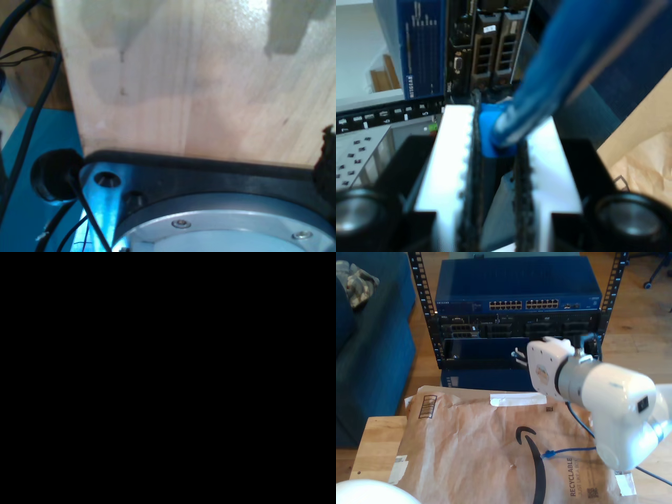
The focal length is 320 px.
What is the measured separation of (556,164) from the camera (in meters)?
0.083

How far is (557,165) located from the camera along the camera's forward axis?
0.272ft
